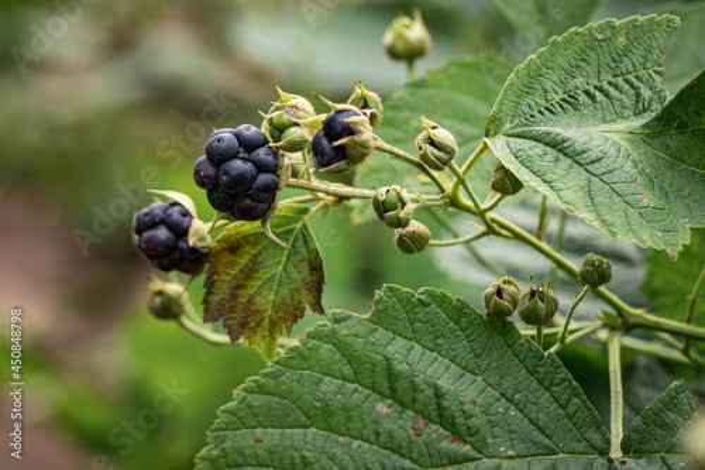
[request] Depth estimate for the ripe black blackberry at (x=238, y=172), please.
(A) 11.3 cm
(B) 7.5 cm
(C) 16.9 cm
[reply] C
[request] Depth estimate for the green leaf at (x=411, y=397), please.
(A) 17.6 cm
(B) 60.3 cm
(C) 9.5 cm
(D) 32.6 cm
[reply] A
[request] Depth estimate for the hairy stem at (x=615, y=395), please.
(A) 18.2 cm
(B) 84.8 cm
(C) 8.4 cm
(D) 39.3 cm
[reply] A
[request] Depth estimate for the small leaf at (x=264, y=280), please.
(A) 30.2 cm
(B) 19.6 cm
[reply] B
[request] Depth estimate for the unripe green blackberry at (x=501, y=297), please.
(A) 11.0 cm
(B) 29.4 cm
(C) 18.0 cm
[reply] C
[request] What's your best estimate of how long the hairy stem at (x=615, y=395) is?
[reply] 2.2 cm.
